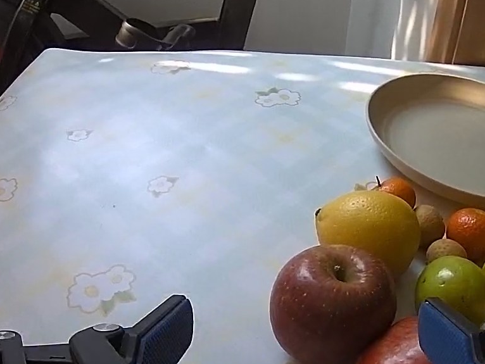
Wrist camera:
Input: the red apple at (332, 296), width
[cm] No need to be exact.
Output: Around 7 cm, I'd say.
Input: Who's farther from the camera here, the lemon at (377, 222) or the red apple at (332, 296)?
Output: the lemon
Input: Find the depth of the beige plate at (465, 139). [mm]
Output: Around 417 mm.
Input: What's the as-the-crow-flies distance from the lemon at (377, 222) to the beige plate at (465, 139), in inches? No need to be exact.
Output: The distance is about 8 in.
